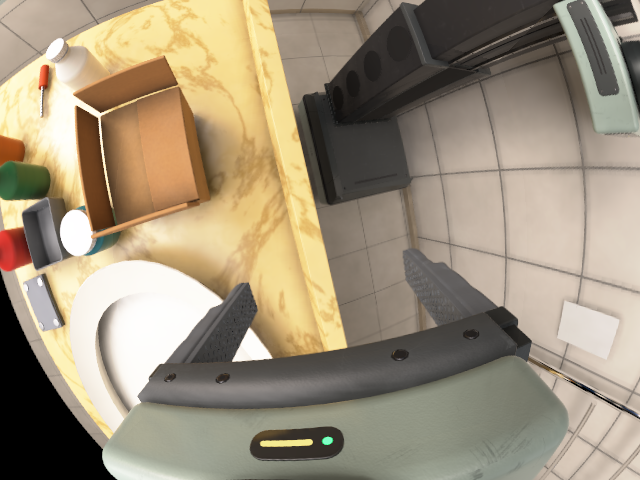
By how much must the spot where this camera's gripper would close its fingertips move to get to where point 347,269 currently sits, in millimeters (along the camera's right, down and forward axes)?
(157, 144, 1359)

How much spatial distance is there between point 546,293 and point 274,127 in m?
1.13

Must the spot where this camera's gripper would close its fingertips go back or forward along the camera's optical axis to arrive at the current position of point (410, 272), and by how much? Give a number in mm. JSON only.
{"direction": "back", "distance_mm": 21}

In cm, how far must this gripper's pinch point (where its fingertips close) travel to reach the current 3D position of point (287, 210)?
34.9

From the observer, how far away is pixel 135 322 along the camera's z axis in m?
0.44

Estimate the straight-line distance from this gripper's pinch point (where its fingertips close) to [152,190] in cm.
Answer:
29.2

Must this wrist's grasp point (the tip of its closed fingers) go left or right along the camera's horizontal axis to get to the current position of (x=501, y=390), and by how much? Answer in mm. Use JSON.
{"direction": "right", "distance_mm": 32}

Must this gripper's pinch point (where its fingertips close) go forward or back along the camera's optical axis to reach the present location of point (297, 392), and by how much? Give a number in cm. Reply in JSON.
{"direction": "back", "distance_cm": 12.7}

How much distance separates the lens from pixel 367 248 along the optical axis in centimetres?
156.1

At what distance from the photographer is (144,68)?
0.22 m

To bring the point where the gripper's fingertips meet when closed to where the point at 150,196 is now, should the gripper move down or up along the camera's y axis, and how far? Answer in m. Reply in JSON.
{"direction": "up", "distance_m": 0.093}

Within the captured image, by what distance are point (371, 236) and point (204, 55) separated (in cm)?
131.9

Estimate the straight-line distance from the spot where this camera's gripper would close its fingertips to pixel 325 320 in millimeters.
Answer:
342

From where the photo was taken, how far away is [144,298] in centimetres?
43.9

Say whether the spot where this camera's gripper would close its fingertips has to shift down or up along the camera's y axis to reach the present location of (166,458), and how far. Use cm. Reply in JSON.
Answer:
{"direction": "down", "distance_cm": 1.8}

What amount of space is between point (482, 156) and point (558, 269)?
0.57 metres

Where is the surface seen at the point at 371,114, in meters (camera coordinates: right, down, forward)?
(0.223, -0.543, 1.037)

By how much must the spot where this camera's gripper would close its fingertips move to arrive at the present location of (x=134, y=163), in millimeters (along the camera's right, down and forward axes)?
(-275, -141, 122)

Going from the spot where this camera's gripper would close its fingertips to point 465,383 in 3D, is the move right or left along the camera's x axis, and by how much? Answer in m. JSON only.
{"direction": "right", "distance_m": 0.026}

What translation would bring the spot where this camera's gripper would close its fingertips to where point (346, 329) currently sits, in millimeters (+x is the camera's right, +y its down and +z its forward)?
(163, 539, 1420)
